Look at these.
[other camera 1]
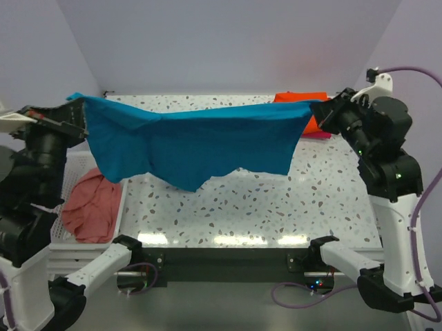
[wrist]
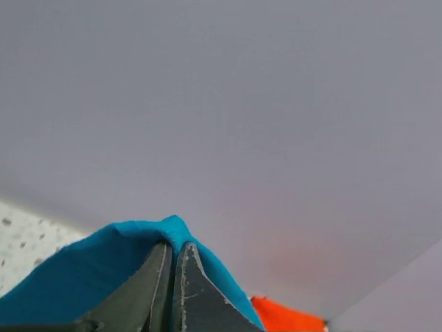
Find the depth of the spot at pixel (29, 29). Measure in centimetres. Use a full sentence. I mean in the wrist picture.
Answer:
The distance between the lens and the spot at pixel (29, 29) is 62.7 centimeters.
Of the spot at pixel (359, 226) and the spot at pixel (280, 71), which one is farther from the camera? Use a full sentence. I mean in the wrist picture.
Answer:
Between the spot at pixel (280, 71) and the spot at pixel (359, 226), the object deeper in the scene is the spot at pixel (359, 226).
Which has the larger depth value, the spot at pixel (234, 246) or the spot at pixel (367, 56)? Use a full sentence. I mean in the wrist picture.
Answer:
Given the spot at pixel (234, 246) and the spot at pixel (367, 56), the farther one from the lens is the spot at pixel (234, 246).
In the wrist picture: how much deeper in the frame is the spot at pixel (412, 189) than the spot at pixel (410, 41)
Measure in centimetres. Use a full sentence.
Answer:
The front-to-back separation from the spot at pixel (410, 41) back to the spot at pixel (412, 189) is 20.4 centimeters.
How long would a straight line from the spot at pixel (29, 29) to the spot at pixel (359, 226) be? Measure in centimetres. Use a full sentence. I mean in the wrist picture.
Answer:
The segment joining the spot at pixel (29, 29) and the spot at pixel (359, 226) has a length of 83.9 centimeters.
